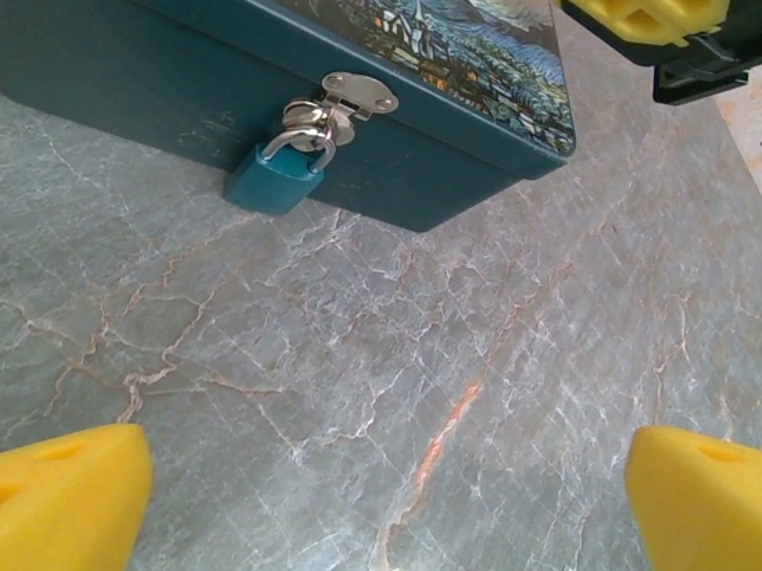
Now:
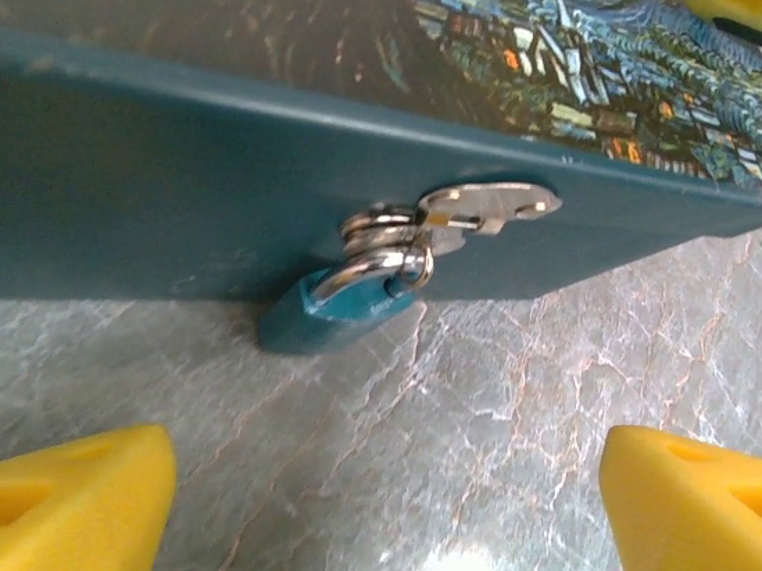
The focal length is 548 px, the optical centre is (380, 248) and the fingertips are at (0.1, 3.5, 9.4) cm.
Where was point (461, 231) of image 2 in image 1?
[347, 113]
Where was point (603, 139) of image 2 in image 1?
[422, 72]
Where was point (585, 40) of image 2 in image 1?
[428, 28]
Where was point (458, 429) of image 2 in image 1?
[359, 276]
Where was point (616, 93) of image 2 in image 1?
[440, 57]
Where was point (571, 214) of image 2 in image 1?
[408, 116]
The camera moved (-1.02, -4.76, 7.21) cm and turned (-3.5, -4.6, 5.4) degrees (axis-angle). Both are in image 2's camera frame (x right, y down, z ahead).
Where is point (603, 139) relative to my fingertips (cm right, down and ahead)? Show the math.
Match in image 1: (422, 72)
Lens distortion: small
Without the rotation = (422, 72) rotated by (3.5, 4.6, -5.4) degrees = (449, 27)
Disparity in x = 449 - 603 = -154 px
Pixels from centre = 449 - 380 = 69 px
Depth = (focal length * move right - pixels from centre * move ahead) / disparity = (548 * (-1.02) - 69 * 7.21) / (-154) = (-558.96 - 497.49) / (-154) = -1056.45 / (-154) = 6.9 cm
Right of the camera = (x - centre x) * depth / focal length = (603 - 380) * 6.9 / 548 = 2.8 cm
Down from the camera = (y - centre y) * depth / focal length = (139 - 248) * 6.9 / 548 = -1.4 cm
Offset = (right, down, depth) - fingertips = (2.8, -1.4, 6.9) - (0.1, 3.5, 9.4) = (2.7, -4.9, -2.5) cm
Would closing now pinch that exact spot? no
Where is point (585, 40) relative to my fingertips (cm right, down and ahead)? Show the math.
Match in image 1: (428, 28)
Lens distortion: small
Without the rotation = (428, 28) rotated by (3.5, 4.6, -5.4) degrees = (451, -20)
Disparity in x = 451 - 585 = -134 px
Pixels from centre = 451 - 380 = 71 px
Depth = (focal length * move right - pixels from centre * move ahead) / disparity = (548 * (-1.02) - 71 * 7.21) / (-134) = (-558.96 - 511.91) / (-134) = -1070.87 / (-134) = 8.0 cm
Right of the camera = (x - centre x) * depth / focal length = (585 - 380) * 8.0 / 548 = 3.0 cm
Down from the camera = (y - centre y) * depth / focal length = (40 - 248) * 8.0 / 548 = -3.0 cm
Offset = (right, down, depth) - fingertips = (3.0, -3.0, 8.0) - (0.1, 3.5, 9.4) = (2.9, -6.5, -1.4) cm
Would closing now pinch that exact spot? no
